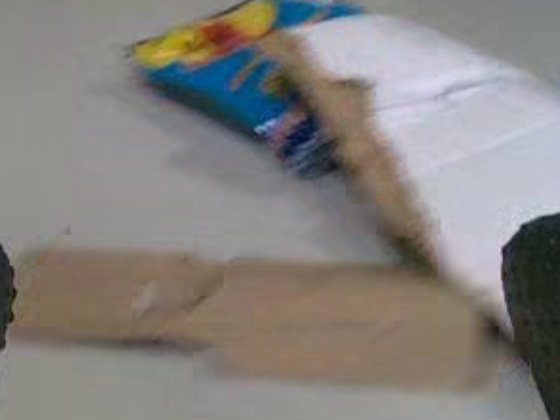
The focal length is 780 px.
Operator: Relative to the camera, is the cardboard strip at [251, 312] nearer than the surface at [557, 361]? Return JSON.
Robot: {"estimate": false}
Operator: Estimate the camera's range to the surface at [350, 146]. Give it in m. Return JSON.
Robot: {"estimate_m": 0.316}
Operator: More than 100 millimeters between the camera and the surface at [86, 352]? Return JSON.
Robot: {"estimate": true}
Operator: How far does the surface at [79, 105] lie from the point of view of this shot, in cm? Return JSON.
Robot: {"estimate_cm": 40.2}
